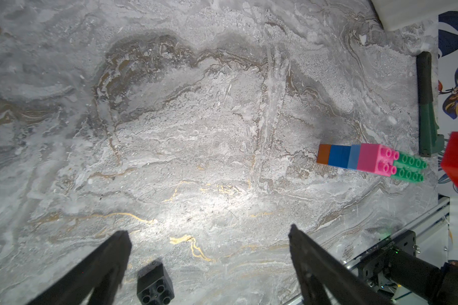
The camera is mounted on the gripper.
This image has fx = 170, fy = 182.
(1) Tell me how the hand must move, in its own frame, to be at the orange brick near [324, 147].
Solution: Right: 0.190 m, down: 0.044 m, forward: 0.188 m.
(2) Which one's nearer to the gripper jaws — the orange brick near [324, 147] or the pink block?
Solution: The pink block.
